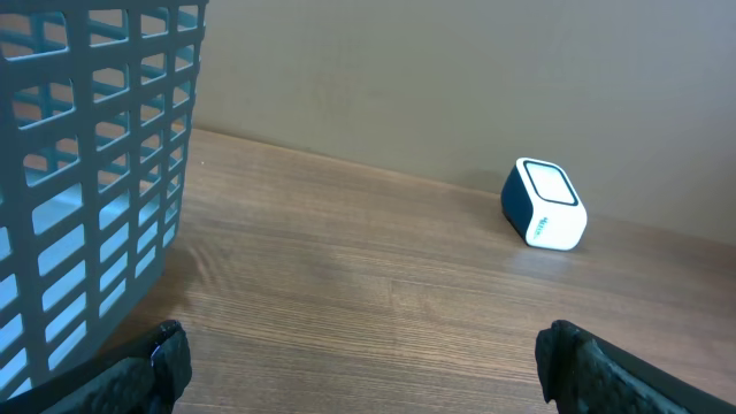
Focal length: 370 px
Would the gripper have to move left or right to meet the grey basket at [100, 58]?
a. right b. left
b.

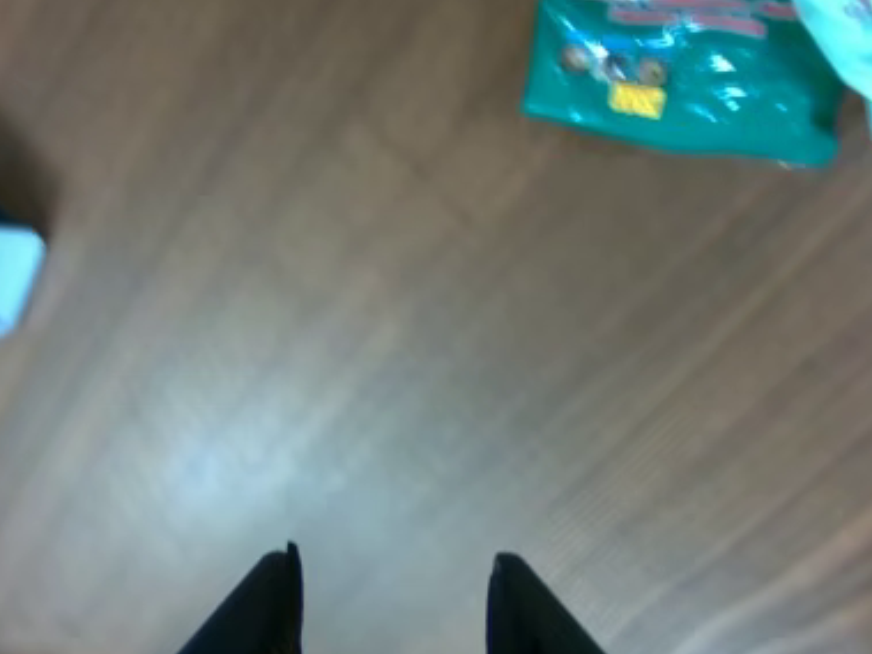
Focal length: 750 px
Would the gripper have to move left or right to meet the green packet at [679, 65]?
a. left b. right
b.

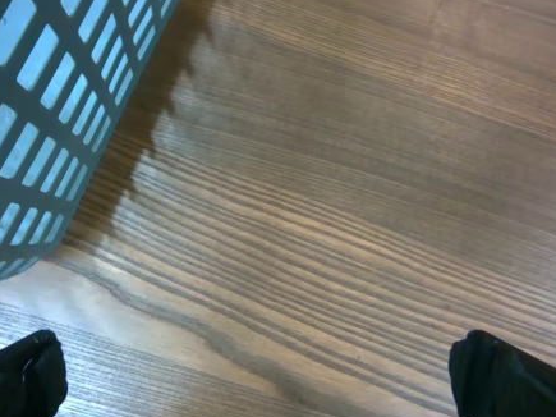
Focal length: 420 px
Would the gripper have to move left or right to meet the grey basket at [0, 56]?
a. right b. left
b.

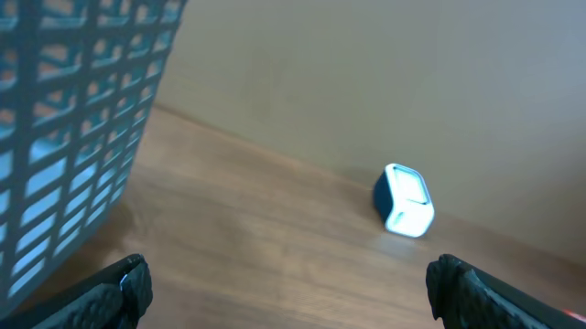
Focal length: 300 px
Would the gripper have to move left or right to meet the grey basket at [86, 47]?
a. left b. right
a.

